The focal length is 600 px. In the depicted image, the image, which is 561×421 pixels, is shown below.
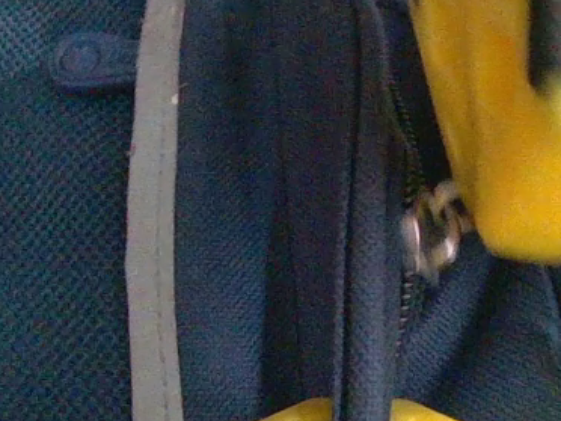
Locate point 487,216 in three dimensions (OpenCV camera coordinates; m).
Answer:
(0.029, 0.001, 0.080)

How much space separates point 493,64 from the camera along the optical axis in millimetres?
65

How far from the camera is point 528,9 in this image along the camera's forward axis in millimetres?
54

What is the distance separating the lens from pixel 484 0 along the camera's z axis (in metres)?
0.064

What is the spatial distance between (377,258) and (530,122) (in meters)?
0.035

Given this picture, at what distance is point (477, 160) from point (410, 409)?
0.122ft

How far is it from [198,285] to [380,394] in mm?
58

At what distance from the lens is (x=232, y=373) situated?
0.120m

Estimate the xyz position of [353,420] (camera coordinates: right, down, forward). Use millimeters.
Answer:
(9, 26, 74)

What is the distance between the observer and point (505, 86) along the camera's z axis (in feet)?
0.207

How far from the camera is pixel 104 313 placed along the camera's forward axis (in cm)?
12.9

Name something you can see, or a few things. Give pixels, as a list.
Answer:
- backpack (47, 305)

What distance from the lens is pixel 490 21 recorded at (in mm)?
64

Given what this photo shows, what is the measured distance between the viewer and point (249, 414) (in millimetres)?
115
